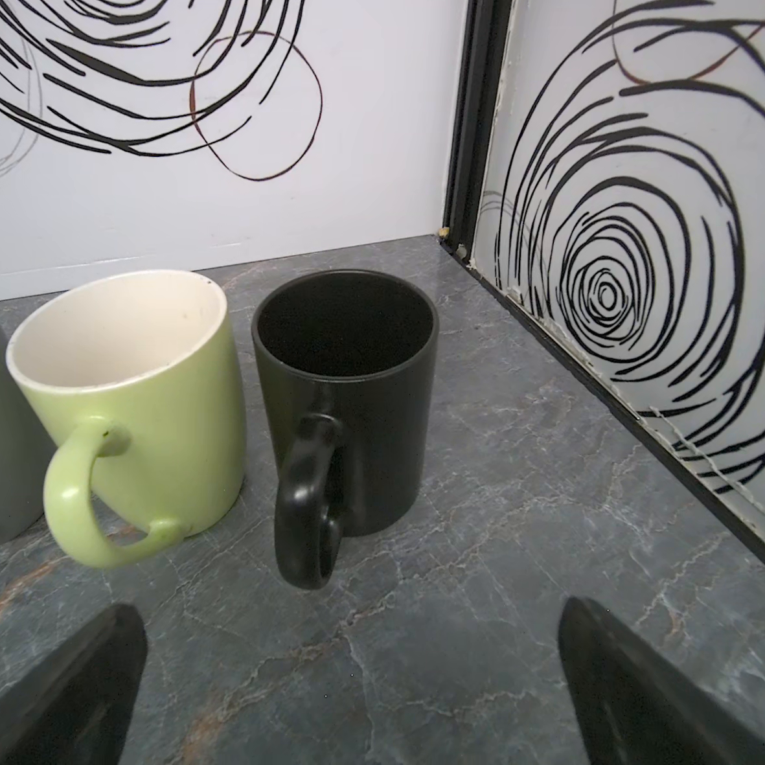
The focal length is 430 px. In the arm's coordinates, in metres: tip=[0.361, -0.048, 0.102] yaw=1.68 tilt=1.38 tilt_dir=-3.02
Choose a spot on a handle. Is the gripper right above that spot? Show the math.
Handle: pixel (309, 517)
Going straight down, the gripper lands at: (356, 757)
Gap right in the image ~ -0.013 m
Gap up in the image ~ 0.044 m
Image right, in the arm's axes = (cos(yaw), sin(yaw)) = (cos(1.68), sin(1.68)) = (-0.109, 0.994)
Image up, in the arm's axes = (-sin(yaw), cos(yaw)) = (-0.994, -0.109)
Move = gap right * image right + gap up * image up = -0.013 * (-0.109, 0.994) + 0.044 * (-0.994, -0.109) = (-0.042, -0.018) m
Target = tip + move = (0.361, -0.048) + (-0.042, -0.018) = (0.319, -0.066) m
Length of the move = sqrt((-0.042)**2 + (-0.018)**2) = 0.046 m
Lined up (within 0.02 m)? 0.046 >= 0.02, so no
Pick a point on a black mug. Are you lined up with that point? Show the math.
Black mug: pixel (344, 329)
Going straight down, the gripper lands at: (356, 757)
Gap right in the image ~ -0.002 m
Gap up in the image ~ 0.147 m
Image right, in the arm's axes = (cos(yaw), sin(yaw)) = (cos(1.68), sin(1.68)) = (-0.109, 0.994)
Image up, in the arm's axes = (-sin(yaw), cos(yaw)) = (-0.994, -0.109)
Move = gap right * image right + gap up * image up = -0.002 * (-0.109, 0.994) + 0.147 * (-0.994, -0.109) = (-0.146, -0.018) m
Target = tip + move = (0.361, -0.048) + (-0.146, -0.018) = (0.215, -0.066) m
Length of the move = sqrt((-0.146)**2 + (-0.018)**2) = 0.147 m
Lined up (within 0.02 m)? 0.147 >= 0.02, so no
